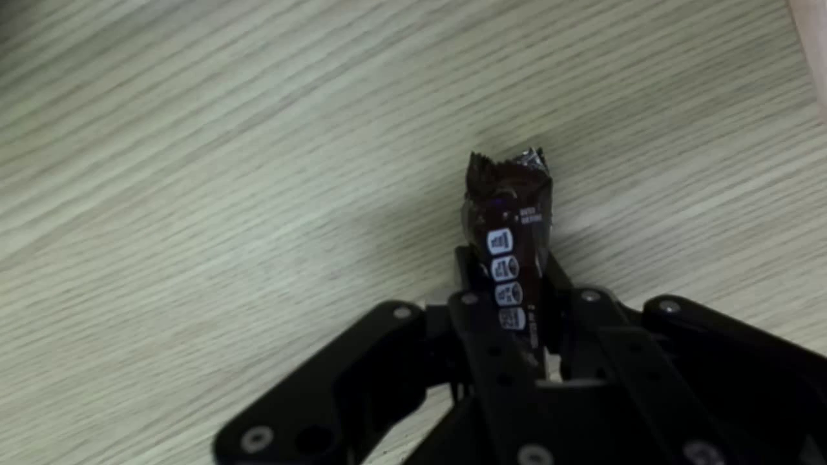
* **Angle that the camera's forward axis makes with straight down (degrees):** 14
